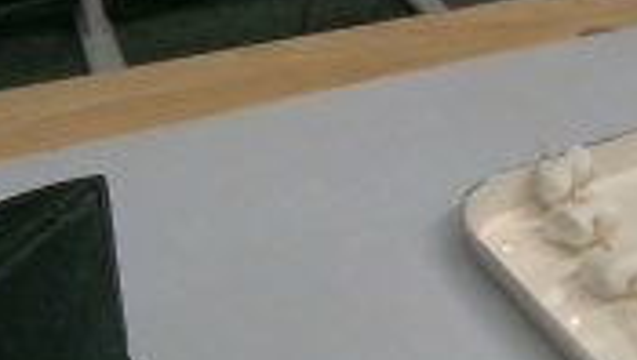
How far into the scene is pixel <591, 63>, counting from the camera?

I'd estimate 45.1cm.

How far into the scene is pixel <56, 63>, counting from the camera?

I'd estimate 178.1cm.

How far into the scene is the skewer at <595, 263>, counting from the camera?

I'd estimate 30.5cm.

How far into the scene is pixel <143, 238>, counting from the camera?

I'd estimate 33.9cm.

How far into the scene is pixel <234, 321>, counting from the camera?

I'd estimate 30.0cm.

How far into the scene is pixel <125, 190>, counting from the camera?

I'd estimate 36.4cm.

